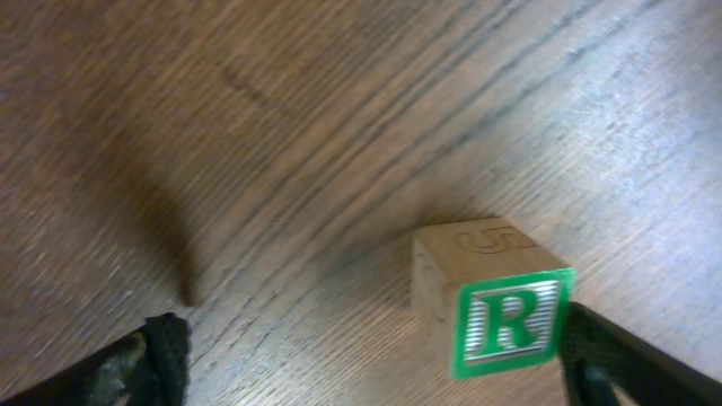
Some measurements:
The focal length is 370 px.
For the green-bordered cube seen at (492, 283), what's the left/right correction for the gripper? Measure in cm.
3.1 centimetres right
